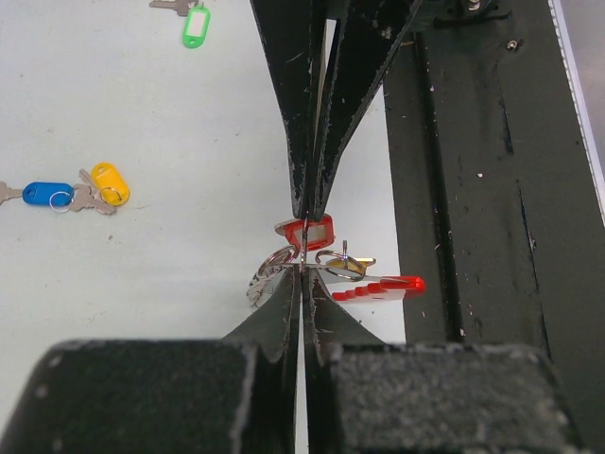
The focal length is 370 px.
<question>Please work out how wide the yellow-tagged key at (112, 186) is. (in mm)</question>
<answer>22</answer>
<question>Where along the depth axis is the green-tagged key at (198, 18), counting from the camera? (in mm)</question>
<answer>371</answer>
